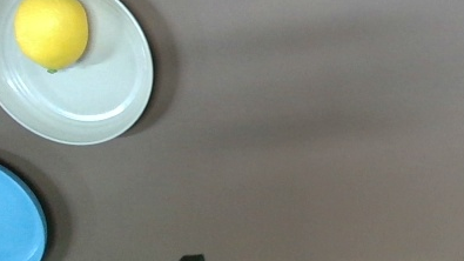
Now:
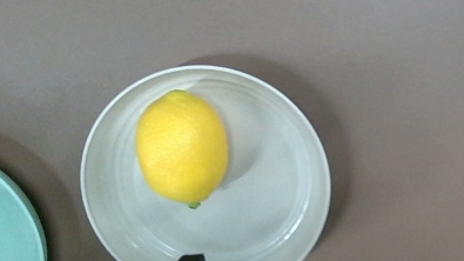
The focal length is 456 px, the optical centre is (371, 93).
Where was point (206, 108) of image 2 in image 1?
[74, 8]
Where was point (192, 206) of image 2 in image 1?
[49, 71]
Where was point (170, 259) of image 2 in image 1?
[30, 102]
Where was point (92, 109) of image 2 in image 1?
out of view
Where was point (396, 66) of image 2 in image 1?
[227, 27]
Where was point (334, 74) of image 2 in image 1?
[181, 17]
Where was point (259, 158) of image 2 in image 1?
[111, 55]
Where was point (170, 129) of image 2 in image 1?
[40, 14]
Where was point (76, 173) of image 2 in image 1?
out of view
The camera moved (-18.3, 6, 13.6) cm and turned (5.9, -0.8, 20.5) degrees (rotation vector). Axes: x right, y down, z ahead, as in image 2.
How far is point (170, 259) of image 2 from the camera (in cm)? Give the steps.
Same point in image 1: (30, 102)
Lens distortion: too large to triangulate
Estimated depth: about 38.5 cm
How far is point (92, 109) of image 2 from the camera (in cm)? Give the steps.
Same point in image 1: out of view, so can't triangulate
Estimated depth: about 37.4 cm
